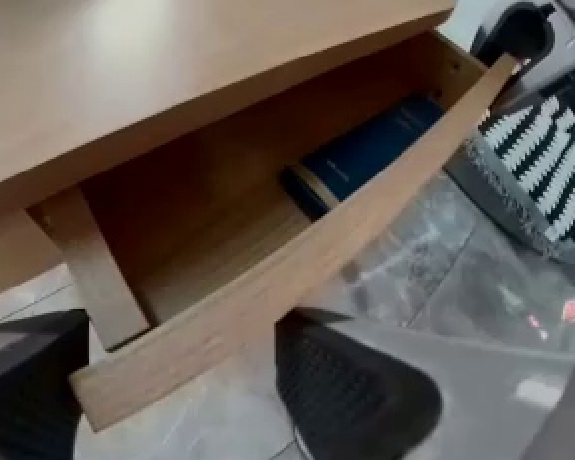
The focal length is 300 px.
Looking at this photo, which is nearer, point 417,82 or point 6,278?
point 6,278

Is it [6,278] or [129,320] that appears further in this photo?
[6,278]

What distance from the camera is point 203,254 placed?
0.503 ft

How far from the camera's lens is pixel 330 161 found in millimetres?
191

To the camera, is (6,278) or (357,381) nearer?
(357,381)

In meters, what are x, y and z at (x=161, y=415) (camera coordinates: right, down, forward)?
(-0.161, 0.282, 0.398)

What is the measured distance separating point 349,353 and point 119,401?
2.58 inches

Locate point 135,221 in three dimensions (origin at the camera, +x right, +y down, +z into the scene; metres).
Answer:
(-0.077, -0.002, 0.142)

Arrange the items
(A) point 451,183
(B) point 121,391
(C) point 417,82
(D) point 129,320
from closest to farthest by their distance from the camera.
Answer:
1. (B) point 121,391
2. (D) point 129,320
3. (C) point 417,82
4. (A) point 451,183

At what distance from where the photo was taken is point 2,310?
34.9cm

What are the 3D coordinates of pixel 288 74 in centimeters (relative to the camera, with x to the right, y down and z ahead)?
(0.3, -5.8, 10.6)

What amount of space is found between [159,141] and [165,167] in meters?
0.08

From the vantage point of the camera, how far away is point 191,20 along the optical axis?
0.323 ft

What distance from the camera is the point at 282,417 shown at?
0.45 meters

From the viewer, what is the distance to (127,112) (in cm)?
7.0

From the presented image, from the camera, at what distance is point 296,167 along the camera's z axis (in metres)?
0.18

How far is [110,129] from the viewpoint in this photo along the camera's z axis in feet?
0.22

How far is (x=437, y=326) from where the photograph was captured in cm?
60.9

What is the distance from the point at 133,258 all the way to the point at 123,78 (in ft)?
0.30

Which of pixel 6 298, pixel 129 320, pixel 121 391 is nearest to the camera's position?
pixel 121 391

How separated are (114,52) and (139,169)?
82 mm

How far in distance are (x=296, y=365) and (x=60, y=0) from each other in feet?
0.64
